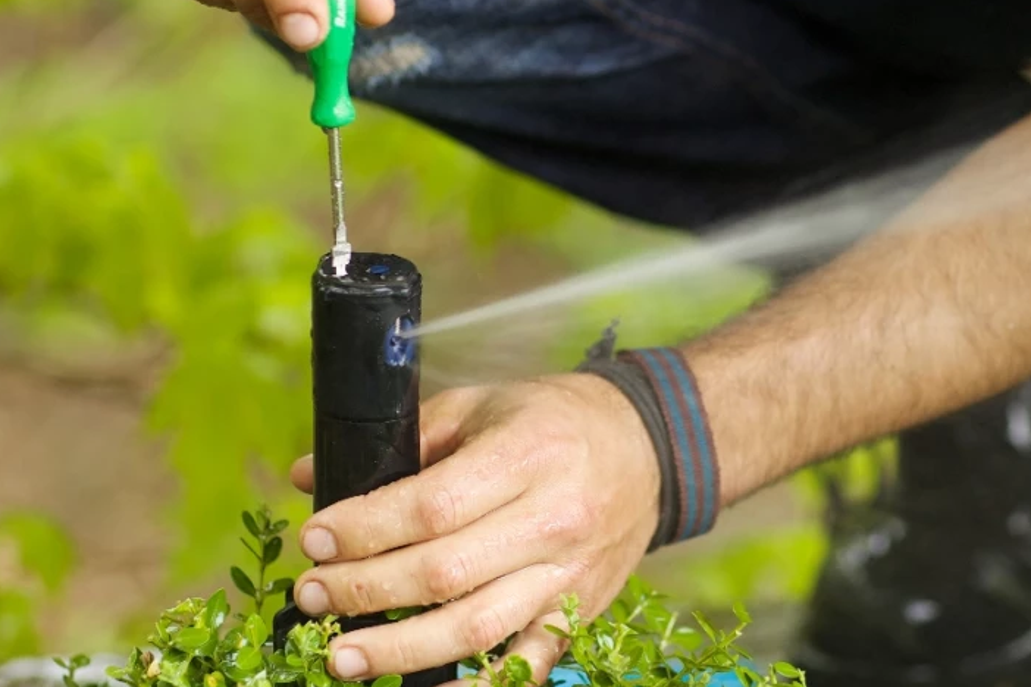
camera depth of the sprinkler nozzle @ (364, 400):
82.7 centimeters
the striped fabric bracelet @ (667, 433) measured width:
2.2 centimeters
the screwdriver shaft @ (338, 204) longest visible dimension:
4.9 centimeters
